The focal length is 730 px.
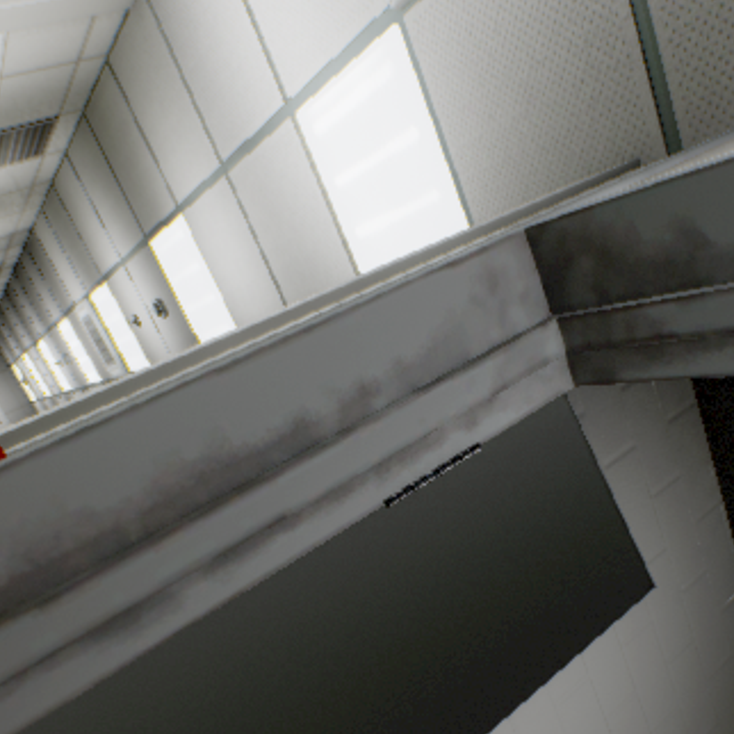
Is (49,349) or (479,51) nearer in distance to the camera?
(479,51)

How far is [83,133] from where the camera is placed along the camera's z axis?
6.61 m

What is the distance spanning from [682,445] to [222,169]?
3.34 meters

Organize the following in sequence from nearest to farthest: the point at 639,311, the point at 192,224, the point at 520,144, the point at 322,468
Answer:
the point at 322,468
the point at 639,311
the point at 520,144
the point at 192,224

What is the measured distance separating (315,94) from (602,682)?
2833mm

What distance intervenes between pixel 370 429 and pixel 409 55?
2.43m

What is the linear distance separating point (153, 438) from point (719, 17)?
187 cm

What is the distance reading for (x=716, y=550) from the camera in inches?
99.5

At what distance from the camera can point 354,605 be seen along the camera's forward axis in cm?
93

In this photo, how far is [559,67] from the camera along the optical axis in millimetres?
2441

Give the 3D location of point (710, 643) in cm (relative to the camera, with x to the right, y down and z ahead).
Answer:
(130, 104, 249)

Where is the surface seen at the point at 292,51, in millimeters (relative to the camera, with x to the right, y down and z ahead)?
(-296, -1351, 3640)

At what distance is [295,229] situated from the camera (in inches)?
170

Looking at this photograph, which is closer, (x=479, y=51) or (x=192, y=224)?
(x=479, y=51)

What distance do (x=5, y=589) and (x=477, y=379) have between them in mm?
617

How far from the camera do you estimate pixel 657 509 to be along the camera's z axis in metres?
2.38

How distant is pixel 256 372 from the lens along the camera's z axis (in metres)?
0.90

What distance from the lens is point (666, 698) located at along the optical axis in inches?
93.0

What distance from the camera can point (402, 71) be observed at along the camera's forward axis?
3072 mm

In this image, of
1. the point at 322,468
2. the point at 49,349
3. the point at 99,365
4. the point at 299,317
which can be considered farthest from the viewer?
the point at 49,349

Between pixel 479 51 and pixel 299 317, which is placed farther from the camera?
pixel 479 51

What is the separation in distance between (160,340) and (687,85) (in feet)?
20.3

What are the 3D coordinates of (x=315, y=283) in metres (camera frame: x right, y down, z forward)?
(-0.26, -0.43, 4.39)
